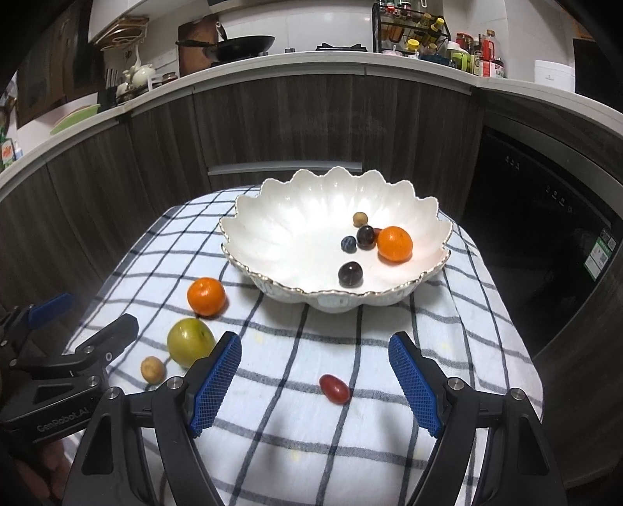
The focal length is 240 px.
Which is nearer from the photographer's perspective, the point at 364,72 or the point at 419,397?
the point at 419,397

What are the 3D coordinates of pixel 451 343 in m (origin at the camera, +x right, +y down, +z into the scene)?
(0.137, 0.075, 0.208)

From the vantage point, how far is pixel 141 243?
0.351 m

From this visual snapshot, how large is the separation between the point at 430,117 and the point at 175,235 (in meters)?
0.781

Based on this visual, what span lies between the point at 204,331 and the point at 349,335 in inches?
5.52

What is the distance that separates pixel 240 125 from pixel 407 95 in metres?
0.553

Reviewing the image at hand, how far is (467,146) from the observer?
2.048 ft

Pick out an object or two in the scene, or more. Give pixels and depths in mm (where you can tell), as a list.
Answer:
- small red fruit (377, 232)
- white bowl (273, 218): 356 mm

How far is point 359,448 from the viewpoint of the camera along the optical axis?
5.79 inches

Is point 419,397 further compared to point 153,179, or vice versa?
point 153,179

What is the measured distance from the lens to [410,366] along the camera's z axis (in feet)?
0.290

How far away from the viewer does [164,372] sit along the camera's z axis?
0.622 ft

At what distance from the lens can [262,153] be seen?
75.6 cm

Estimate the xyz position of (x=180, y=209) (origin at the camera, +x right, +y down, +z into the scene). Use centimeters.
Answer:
(-28.6, -12.6, 43.9)

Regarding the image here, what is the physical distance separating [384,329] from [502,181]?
60.9 centimetres

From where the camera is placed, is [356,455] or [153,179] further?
[153,179]

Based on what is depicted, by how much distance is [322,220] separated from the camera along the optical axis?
1.236 feet

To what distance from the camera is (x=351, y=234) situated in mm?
342
